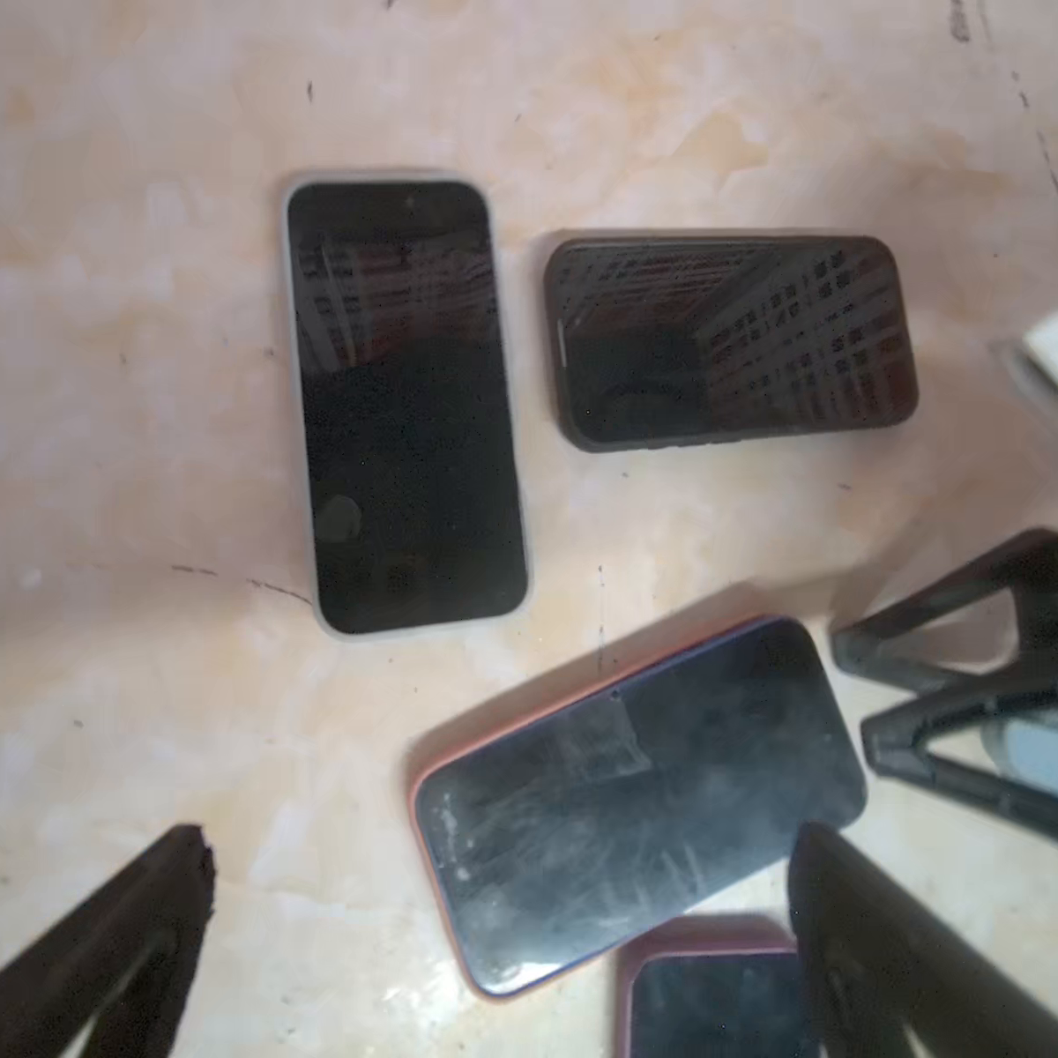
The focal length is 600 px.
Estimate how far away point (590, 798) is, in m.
0.201
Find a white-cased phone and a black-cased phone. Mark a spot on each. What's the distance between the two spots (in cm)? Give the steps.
White-cased phone: at (405, 404), depth ≈ 20.2 cm
Black-cased phone: at (729, 338), depth ≈ 22.6 cm
Difference in the image plane ≈ 12.3 cm
Depth difference = 22.6 − 20.2 = 2.4 cm
Distance = √(difference in the image plane² + depth difference²) = √(12.3² + 2.4²) = 12.5 cm
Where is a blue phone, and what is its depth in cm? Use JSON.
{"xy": [638, 805], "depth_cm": 20.3}
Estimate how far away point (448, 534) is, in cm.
20.1
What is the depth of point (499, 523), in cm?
20.4
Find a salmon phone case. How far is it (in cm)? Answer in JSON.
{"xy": [420, 816], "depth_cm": 19.4}
